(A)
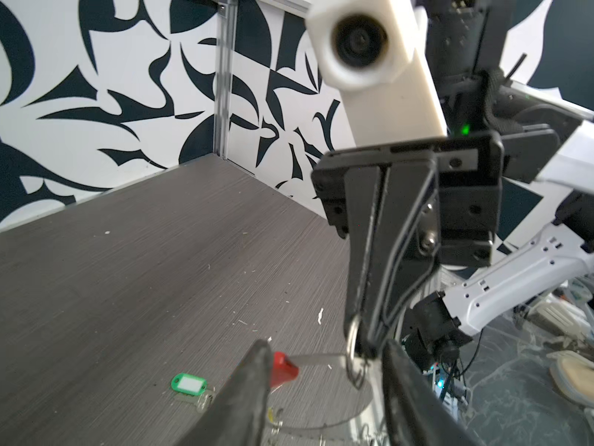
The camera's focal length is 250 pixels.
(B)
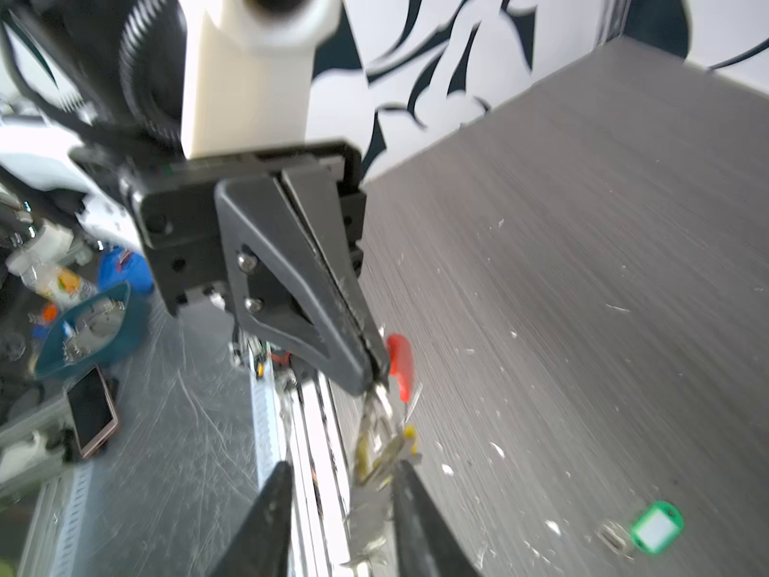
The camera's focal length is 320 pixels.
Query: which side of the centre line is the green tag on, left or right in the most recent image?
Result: Right
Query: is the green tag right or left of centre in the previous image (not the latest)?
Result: Left
